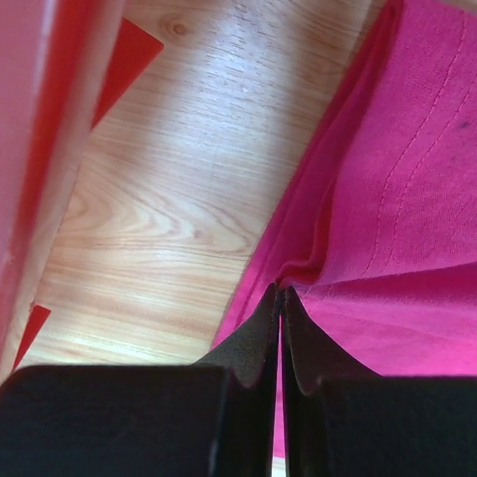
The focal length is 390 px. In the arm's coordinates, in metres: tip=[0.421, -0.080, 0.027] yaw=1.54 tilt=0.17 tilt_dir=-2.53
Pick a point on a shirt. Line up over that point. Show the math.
Shirt: at (455, 198)
Going straight down, the gripper lands at: (283, 279)
Gap right in the image ≈ 0.054 m
Gap up in the image ≈ 0.045 m
Image right, in the arm's axes = (cos(yaw), sin(yaw)) = (cos(1.54), sin(1.54)) = (0.031, 1.000)
Image up, in the arm's axes = (-sin(yaw), cos(yaw)) = (-1.000, 0.031)
Move = gap right · image right + gap up · image up = 0.054 · (0.031, 1.000) + 0.045 · (-1.000, 0.031) = (-0.043, 0.055) m
Target = tip + move = (0.421, -0.080) + (-0.043, 0.055) = (0.378, -0.025) m
Distance to move = √((-0.043)² + 0.055²) = 0.070 m
Lined up to begin with (within 0.02 m)? 0.070 ≥ 0.02, so no
